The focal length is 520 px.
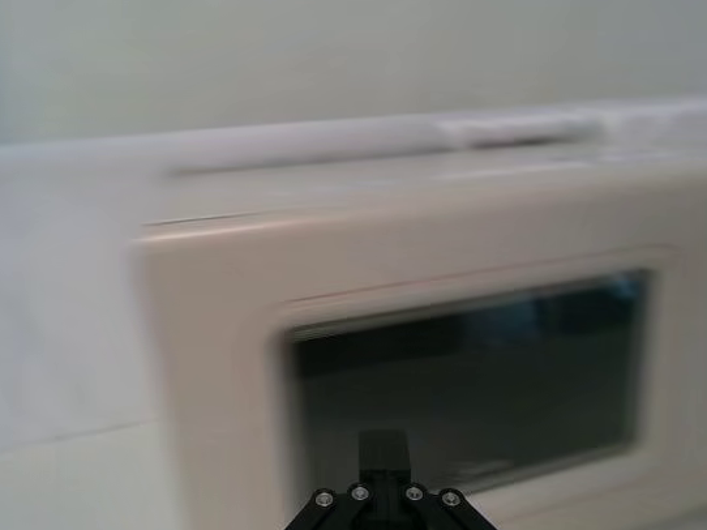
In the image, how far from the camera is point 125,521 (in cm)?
41.1

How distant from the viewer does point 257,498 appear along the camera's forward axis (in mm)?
258

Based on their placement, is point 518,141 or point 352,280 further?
point 518,141

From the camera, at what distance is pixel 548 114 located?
59.3 cm

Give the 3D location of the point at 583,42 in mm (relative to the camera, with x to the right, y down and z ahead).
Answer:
(331, -320, 737)

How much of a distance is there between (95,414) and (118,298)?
128mm

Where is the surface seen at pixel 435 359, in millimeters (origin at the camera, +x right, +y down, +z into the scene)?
(43, 50, 274)

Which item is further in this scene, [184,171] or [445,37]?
[445,37]

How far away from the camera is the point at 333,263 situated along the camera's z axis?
237mm

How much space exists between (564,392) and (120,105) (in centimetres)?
52.3

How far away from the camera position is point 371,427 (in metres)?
0.27

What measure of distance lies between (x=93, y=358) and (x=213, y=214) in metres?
0.37

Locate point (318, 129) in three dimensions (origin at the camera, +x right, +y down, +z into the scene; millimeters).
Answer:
(-35, -136, 520)

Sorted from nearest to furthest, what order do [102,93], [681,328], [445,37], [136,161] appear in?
1. [681,328]
2. [136,161]
3. [102,93]
4. [445,37]

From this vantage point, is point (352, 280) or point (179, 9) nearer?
point (352, 280)

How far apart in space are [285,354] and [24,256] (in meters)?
0.35

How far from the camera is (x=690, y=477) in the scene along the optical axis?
36.5 centimetres

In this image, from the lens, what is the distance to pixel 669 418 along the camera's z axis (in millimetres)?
343

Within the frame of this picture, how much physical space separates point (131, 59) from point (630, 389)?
0.57 m

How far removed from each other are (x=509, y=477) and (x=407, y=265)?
159 millimetres

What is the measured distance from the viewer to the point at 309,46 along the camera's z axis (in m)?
0.61

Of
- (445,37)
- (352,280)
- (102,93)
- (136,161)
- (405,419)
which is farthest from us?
(445,37)

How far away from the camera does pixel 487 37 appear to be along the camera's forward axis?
680 mm
